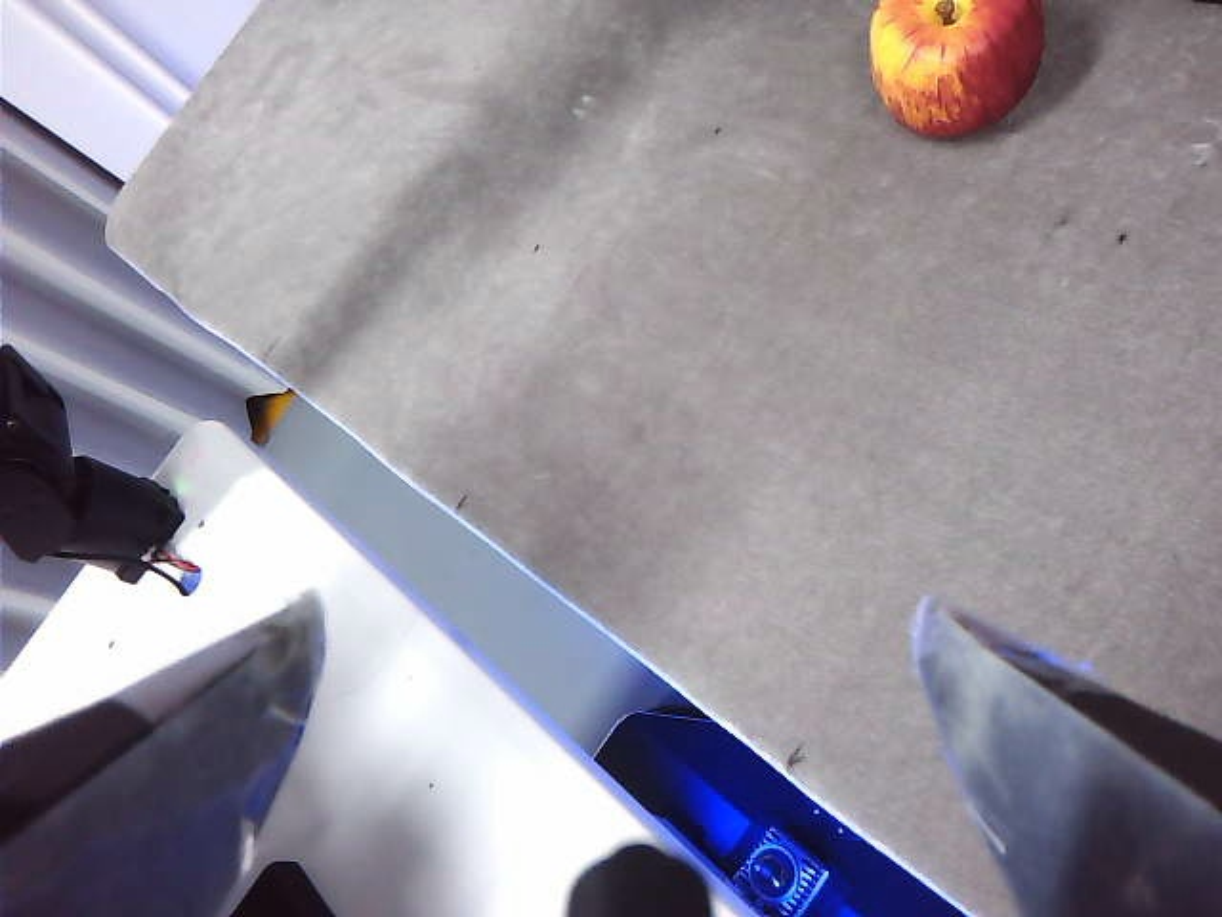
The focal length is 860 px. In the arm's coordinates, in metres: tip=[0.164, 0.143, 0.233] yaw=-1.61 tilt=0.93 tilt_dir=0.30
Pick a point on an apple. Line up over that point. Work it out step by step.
Apple: pixel (951, 62)
Going straight down, the gripper lands at: (872, 796)
Offset right in the image ≈ 0.078 m
Offset up in the image ≈ 0.271 m
Image right, in the arm's axes = (cos(yaw), sin(yaw)) = (cos(-1.61), sin(-1.61)) = (-0.039, -0.999)
Image up, in the arm's axes = (-sin(yaw), cos(yaw)) = (0.999, -0.039)
Move = offset right · image right + offset up · image up = 0.078 · (-0.039, -0.999) + 0.271 · (0.999, -0.039) = (0.268, -0.088) m
Goal = tip + move = (0.164, 0.143) + (0.268, -0.088) = (0.432, 0.055) m
Length of the move = √(0.268² + (-0.088)²) = 0.282 m
Lined up before the move (within 0.02 m)? 0.282 ≥ 0.02, so no
